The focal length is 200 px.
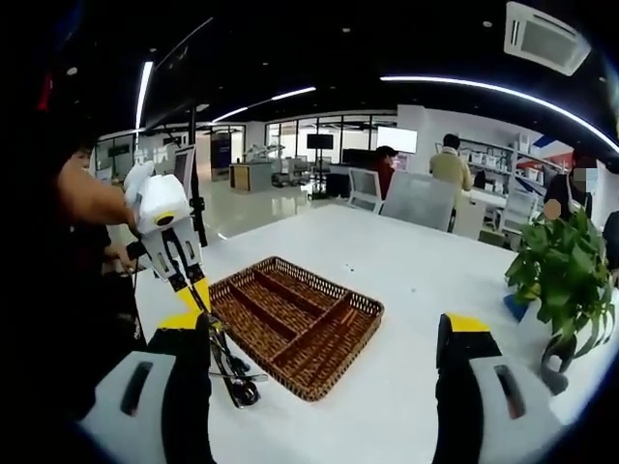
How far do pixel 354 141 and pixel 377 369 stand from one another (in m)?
5.966

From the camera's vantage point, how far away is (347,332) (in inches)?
15.30

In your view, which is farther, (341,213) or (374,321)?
(341,213)

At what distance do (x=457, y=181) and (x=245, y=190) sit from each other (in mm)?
4958

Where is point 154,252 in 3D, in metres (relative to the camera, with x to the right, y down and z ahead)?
(-0.206, 0.033, 0.190)

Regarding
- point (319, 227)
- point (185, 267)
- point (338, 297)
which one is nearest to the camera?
point (185, 267)

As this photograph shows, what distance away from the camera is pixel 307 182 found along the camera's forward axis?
6.044 m

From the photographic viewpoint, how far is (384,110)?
4.882 m

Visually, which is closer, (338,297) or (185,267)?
(185,267)

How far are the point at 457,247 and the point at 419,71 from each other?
350.4 centimetres

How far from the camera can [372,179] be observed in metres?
2.134

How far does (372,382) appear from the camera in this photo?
0.277 meters

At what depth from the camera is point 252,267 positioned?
0.536 metres

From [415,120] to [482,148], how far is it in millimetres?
1852

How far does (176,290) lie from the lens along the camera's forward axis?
0.200 m

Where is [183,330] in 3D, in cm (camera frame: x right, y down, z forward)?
(-6.0, 4.5, 6.5)

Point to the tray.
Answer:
(290, 324)

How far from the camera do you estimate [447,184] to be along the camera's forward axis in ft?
3.456
